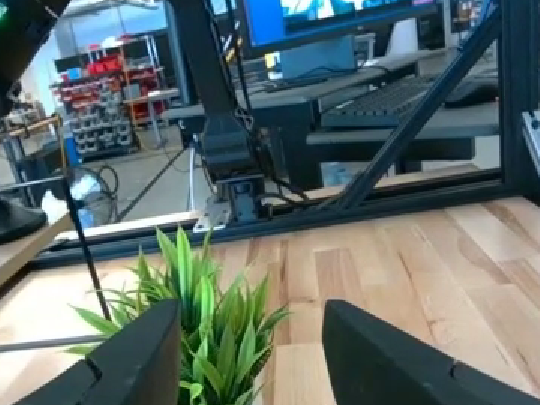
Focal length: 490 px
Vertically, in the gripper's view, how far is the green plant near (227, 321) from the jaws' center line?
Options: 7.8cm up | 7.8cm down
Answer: 7.8cm down
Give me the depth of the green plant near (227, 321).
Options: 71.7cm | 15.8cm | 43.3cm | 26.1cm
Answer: 26.1cm
